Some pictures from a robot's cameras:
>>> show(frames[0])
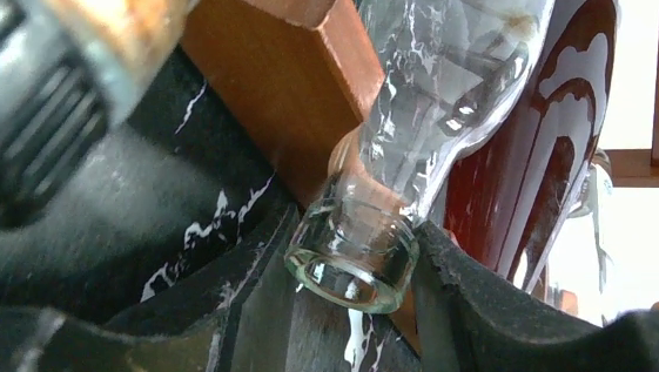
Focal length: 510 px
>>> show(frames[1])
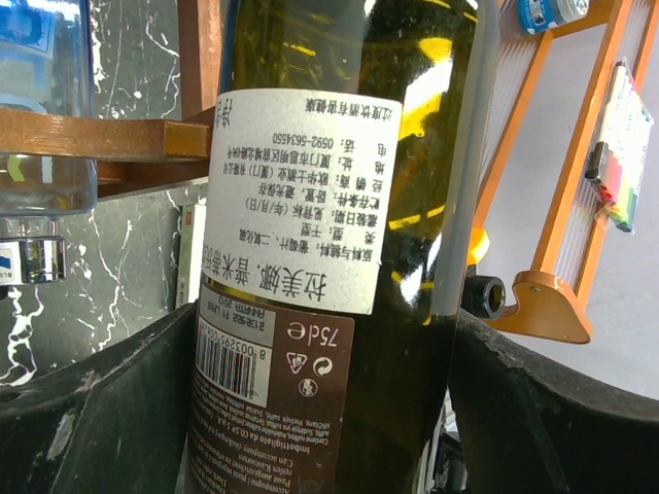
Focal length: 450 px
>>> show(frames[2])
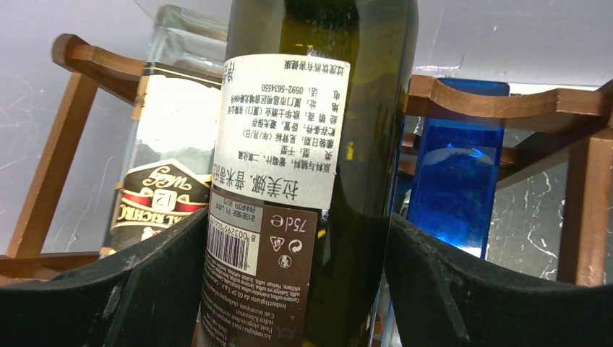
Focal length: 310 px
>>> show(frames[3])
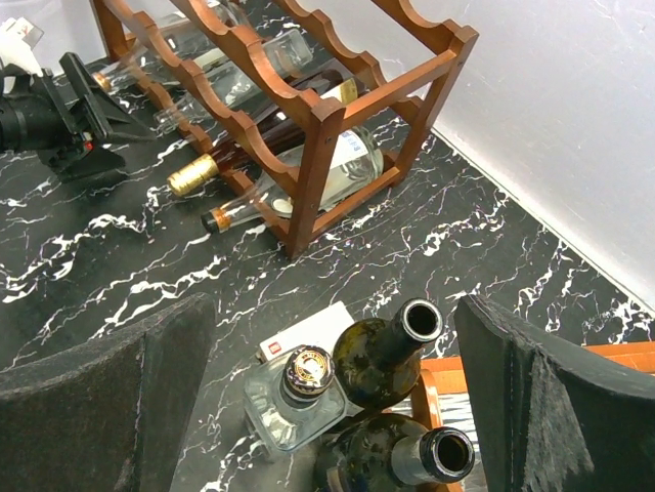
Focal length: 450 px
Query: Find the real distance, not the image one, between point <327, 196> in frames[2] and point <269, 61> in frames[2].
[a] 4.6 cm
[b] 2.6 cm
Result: a
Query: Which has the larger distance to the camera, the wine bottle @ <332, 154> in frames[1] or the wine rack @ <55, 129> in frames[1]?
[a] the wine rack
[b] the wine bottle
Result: a
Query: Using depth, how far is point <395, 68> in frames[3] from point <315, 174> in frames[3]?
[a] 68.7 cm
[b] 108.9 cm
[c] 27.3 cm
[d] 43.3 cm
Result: d
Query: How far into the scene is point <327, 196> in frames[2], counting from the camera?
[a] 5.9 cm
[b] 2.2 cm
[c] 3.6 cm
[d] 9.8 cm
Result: d
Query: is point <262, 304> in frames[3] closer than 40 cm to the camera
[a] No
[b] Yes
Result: a
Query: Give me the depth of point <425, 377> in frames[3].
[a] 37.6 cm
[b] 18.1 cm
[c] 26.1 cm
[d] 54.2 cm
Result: a
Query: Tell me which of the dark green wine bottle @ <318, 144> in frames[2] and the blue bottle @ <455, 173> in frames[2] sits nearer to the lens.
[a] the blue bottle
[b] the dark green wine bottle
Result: b
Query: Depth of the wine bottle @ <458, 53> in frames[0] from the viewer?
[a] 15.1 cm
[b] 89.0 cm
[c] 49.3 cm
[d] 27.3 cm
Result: a
